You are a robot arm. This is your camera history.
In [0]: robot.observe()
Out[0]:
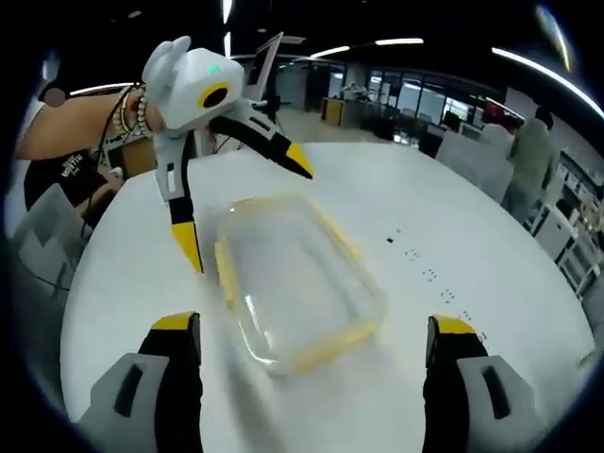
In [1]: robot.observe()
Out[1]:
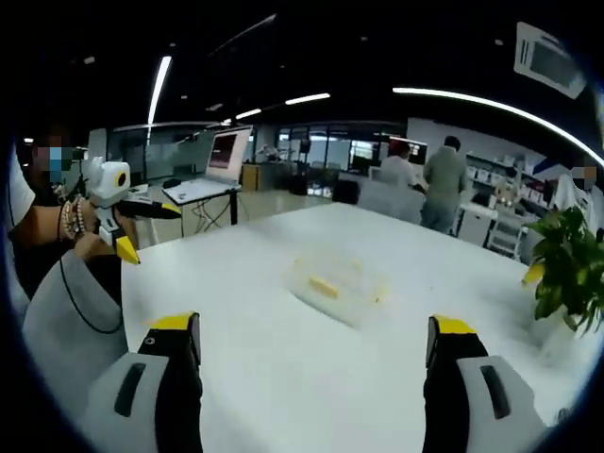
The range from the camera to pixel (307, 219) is 34.7 inches.
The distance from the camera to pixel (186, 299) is 13.2 inches.
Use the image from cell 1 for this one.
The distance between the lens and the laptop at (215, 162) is 32.3 inches.
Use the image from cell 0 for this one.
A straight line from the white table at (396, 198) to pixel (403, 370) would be 13.4 inches long.
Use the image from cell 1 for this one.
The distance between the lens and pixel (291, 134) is 227.4 inches.
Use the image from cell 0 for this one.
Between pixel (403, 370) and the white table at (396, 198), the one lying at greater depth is the white table at (396, 198).
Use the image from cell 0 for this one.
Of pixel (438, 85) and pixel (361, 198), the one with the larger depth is pixel (438, 85).
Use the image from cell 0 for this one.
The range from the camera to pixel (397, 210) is 14.2 inches.
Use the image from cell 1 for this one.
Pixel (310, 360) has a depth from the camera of 10.0 inches.
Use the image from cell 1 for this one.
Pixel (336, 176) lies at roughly 195.3 inches from the camera.
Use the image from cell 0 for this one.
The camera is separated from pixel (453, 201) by 16.9 inches.
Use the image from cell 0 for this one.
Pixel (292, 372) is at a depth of 5.8 inches.
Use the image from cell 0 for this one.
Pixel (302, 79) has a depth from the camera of 167.1 inches.
